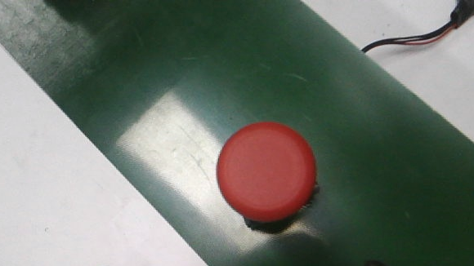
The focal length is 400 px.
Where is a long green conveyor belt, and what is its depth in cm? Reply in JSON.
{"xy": [157, 79], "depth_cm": 24.3}
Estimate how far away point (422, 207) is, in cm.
21.1
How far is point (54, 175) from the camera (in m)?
0.32
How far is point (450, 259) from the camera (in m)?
0.21
